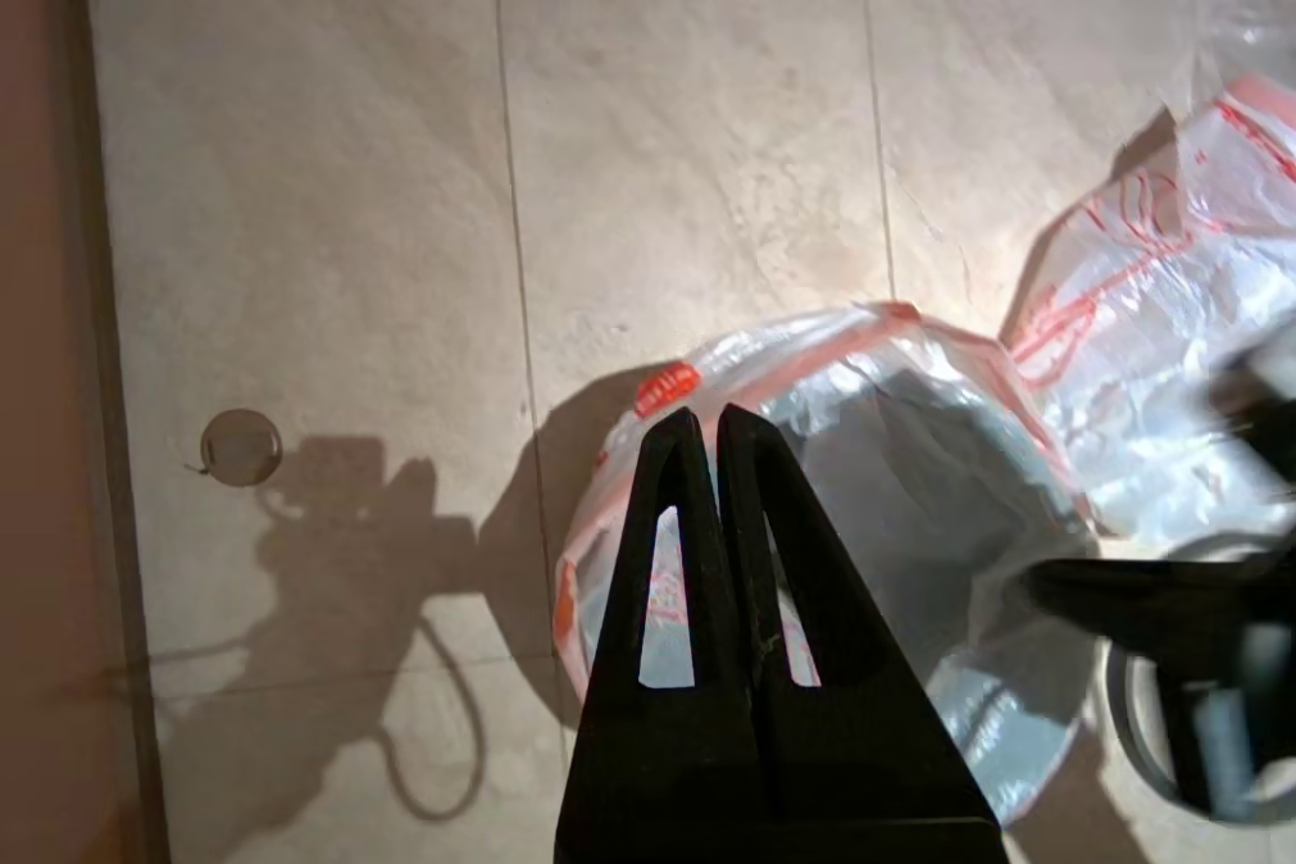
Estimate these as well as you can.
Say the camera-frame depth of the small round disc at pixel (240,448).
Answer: approximately 59.7 cm
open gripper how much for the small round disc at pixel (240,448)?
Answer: approximately 5.8 cm
